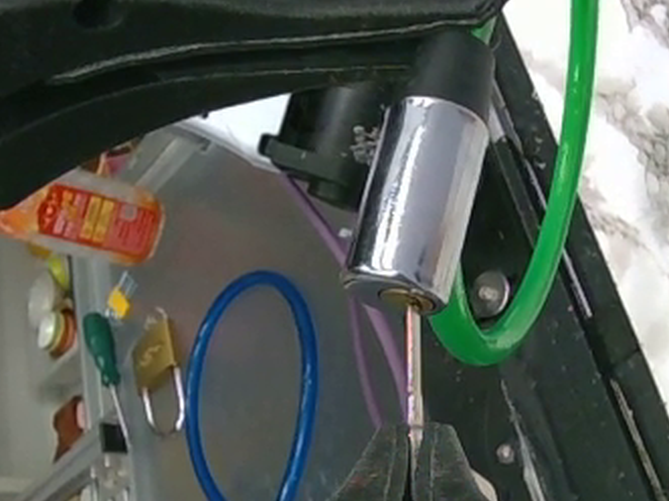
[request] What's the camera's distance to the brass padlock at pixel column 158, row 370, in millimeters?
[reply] It's about 750 millimeters away.
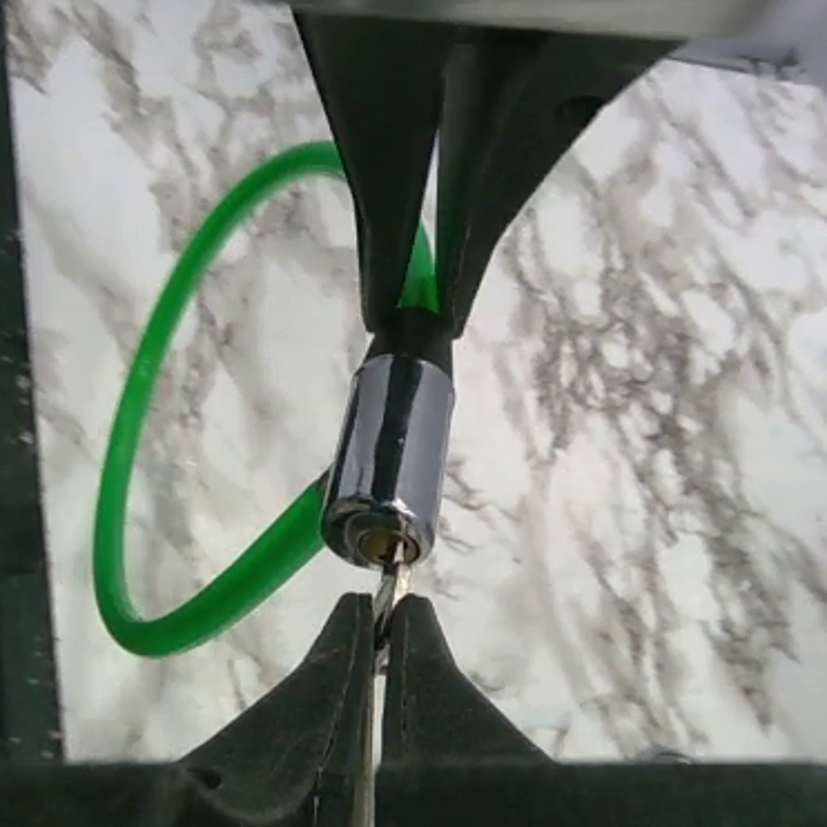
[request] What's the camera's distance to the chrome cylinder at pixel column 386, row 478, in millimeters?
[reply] It's about 156 millimeters away.
